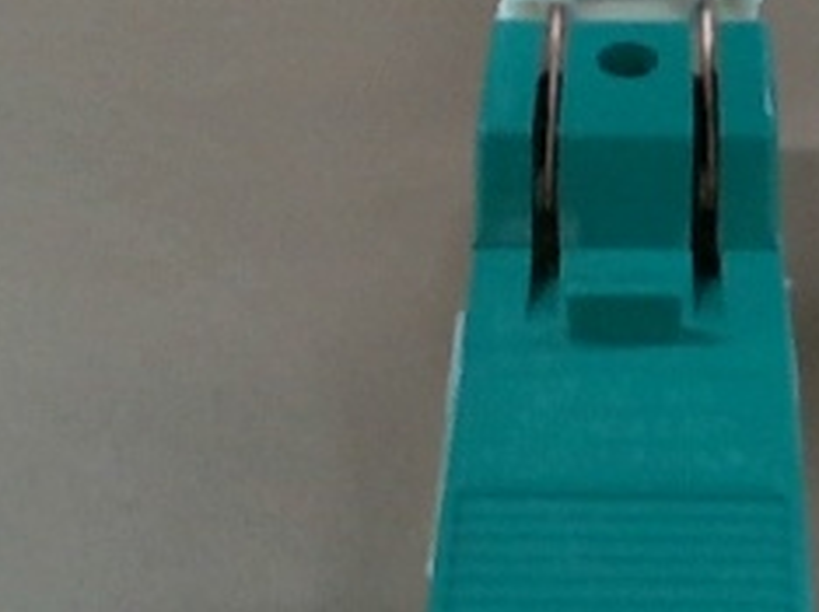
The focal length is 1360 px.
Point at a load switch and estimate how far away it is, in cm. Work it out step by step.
Position in the image: (621, 456)
Edges: (453, 353), (796, 353)
Apparent size = 796 - 453 = 343 px
Real size ≈ 4.4 cm
Distance = focal length × real size / apparent size = 1360 × 4.4 / 343 = 17.4 cm
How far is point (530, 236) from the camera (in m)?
0.189
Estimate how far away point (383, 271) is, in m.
0.233
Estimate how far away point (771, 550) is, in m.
0.155
